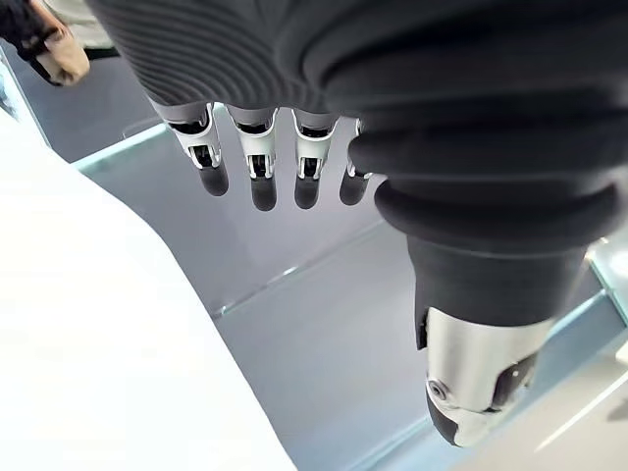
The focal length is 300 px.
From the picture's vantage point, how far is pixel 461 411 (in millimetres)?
115

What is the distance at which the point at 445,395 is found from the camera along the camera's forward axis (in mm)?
106

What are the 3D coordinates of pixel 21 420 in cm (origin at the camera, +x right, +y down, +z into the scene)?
(-11.5, 6.8, 11.2)

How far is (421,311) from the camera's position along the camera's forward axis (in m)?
0.08

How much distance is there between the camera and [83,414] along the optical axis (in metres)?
0.13

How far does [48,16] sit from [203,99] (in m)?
1.08

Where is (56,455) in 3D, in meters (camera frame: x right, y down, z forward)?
(-0.102, 0.081, 0.112)

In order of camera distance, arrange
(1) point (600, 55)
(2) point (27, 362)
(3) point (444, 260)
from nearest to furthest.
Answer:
(1) point (600, 55), (3) point (444, 260), (2) point (27, 362)

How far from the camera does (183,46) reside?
0.217ft

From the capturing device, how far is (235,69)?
7.0 centimetres

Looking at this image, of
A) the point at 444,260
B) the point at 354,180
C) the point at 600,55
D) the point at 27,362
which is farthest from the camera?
the point at 354,180

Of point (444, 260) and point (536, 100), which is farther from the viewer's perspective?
point (444, 260)

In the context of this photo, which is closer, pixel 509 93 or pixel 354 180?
pixel 509 93

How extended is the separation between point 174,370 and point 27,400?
0.231ft

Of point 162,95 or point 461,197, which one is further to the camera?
point 162,95

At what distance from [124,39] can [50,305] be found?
14.3 cm

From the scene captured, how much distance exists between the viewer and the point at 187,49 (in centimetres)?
6.7

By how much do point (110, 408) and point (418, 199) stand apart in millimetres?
167

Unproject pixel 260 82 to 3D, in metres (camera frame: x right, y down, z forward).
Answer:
(-0.015, -0.040, 0.074)

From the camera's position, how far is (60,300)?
0.500 feet

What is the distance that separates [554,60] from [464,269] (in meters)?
0.04

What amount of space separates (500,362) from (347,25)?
7.9 centimetres

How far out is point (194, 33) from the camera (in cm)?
6.2
